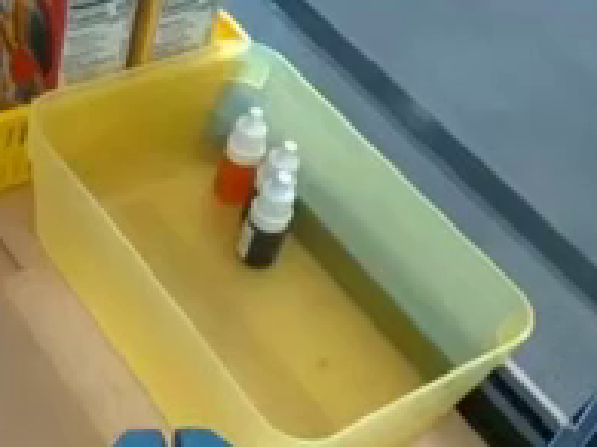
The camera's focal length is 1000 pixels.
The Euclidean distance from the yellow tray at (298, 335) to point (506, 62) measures 1852 mm.
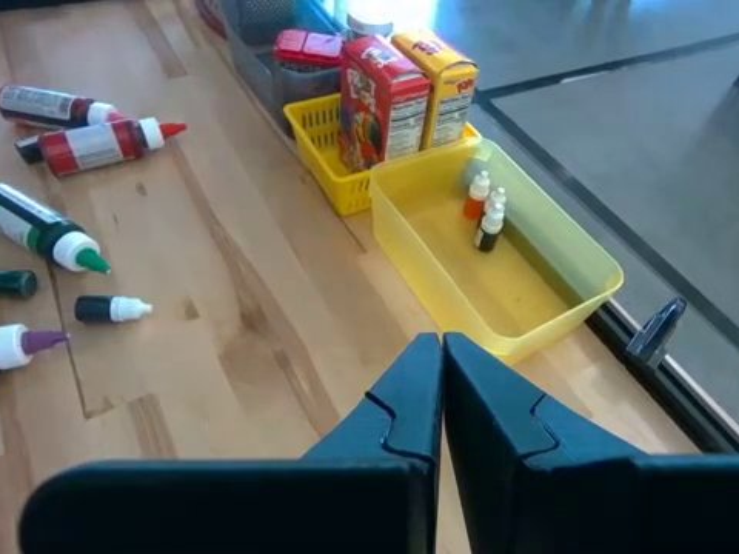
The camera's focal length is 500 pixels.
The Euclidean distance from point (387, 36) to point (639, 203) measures 1633 mm.
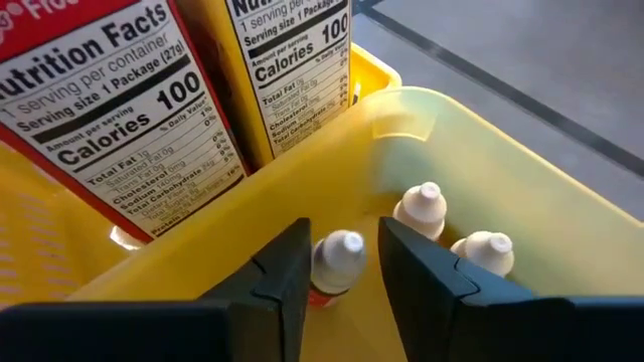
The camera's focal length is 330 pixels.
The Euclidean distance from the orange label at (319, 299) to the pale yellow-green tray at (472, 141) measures 73 mm.
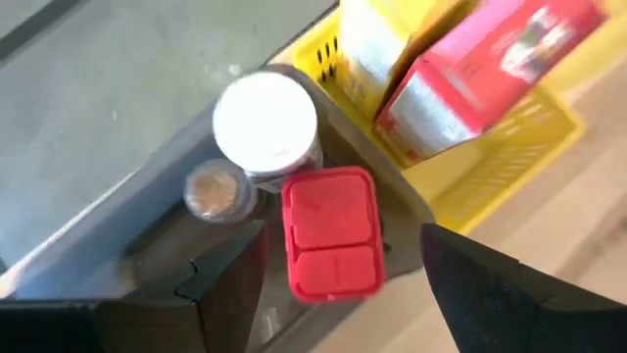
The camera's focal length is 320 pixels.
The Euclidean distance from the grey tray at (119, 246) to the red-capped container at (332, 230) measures 171 mm.
